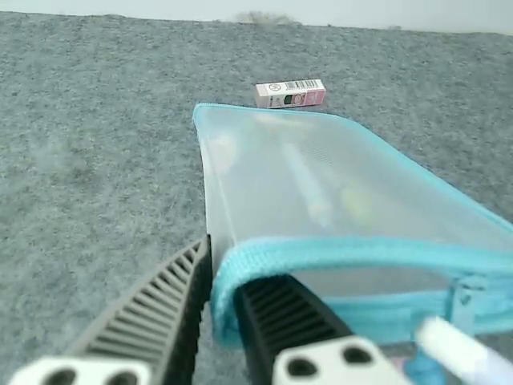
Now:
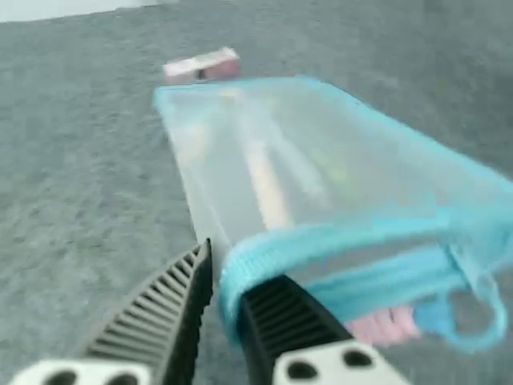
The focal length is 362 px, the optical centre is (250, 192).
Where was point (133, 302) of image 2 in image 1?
on the gripper
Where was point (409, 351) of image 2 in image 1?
out of view
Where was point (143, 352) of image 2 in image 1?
on the gripper
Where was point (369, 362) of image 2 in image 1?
on the gripper
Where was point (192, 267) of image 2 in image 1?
on the gripper
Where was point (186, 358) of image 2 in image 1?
on the gripper
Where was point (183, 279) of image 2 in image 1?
on the gripper
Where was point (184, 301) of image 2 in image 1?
on the gripper
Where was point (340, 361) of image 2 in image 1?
on the gripper
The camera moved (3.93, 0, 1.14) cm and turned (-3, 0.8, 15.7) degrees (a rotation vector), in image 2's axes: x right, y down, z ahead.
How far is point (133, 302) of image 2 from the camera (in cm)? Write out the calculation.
Same point in image 1: it moves with the camera, so can't triangulate
Estimated depth ≈ 9.6 cm
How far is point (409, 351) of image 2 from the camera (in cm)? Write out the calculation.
Same point in image 1: out of view, so can't triangulate
Estimated depth ≈ 15.8 cm
